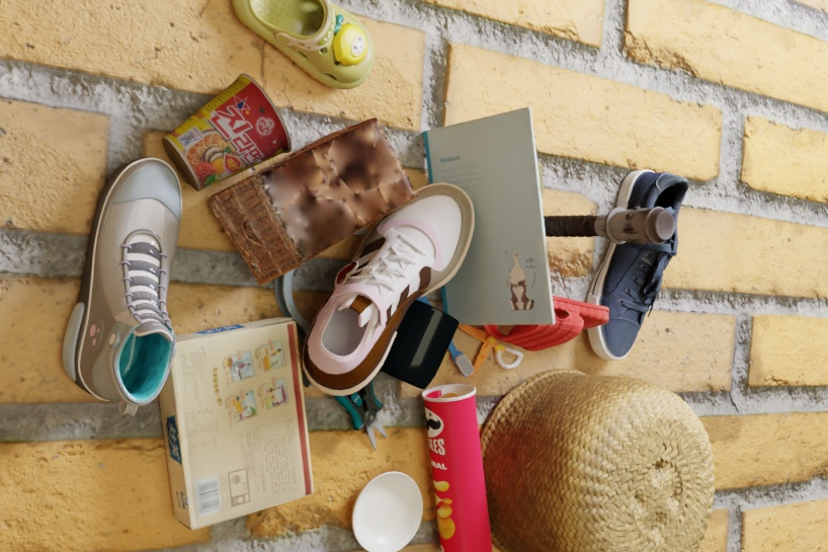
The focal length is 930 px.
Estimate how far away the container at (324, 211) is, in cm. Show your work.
Edges: (231, 242), (396, 157)
Actual size parallel to the image plane ≈ 20.8 cm
Size in the image = √((396 - 231)² + (242 - 157)²) = 186 px
Distance = focal length × actual size / size in the image = 930 × 20.8 / 186 = 104.0 cm
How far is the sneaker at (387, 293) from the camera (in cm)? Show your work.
Edges: (461, 190), (310, 382)
Actual size parallel to the image plane ≈ 27.8 cm
Size in the image = √((461 - 310)² + (382 - 190)²) = 244 px
Distance = focal length × actual size / size in the image = 930 × 27.8 / 244 = 106.0 cm
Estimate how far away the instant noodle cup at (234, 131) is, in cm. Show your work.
Edges: (176, 164), (273, 106)
Actual size parallel to the image plane ≈ 12.2 cm
Size in the image = √((273 - 176)² + (164 - 106)²) = 113 px
Distance = focal length × actual size / size in the image = 930 × 12.2 / 113 = 100.4 cm
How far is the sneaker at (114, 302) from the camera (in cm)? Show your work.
Edges: (164, 160), (104, 401)
Actual size parallel to the image plane ≈ 24.8 cm
Size in the image = √((164 - 104)² + (401 - 160)²) = 248 px
Distance = focal length × actual size / size in the image = 930 × 24.8 / 248 = 93.0 cm
